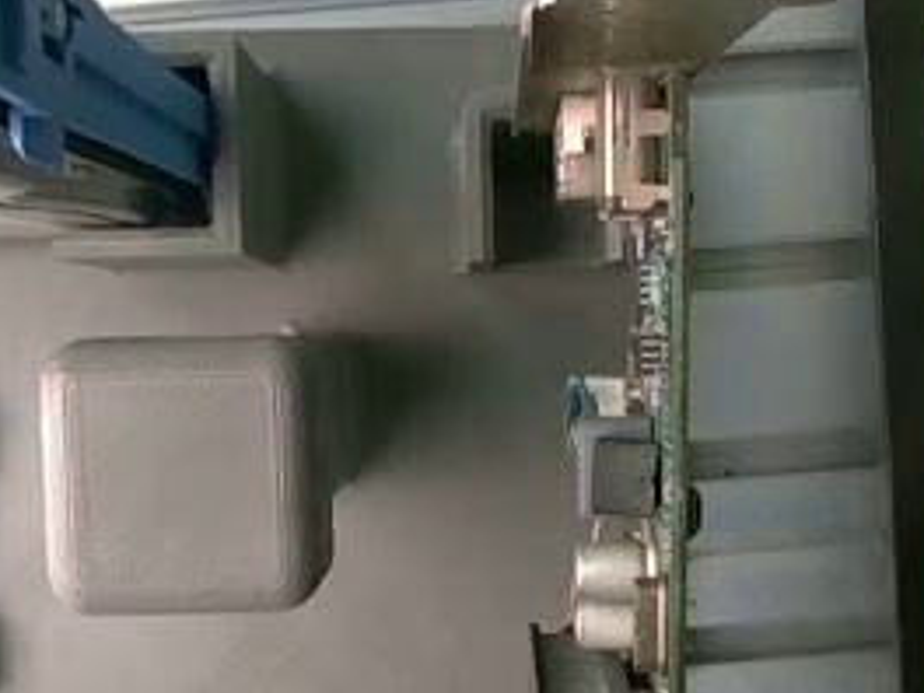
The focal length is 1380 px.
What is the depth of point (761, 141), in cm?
28.4
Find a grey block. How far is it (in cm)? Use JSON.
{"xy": [190, 449], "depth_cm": 14.3}
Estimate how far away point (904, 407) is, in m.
0.275
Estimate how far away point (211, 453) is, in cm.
14.3
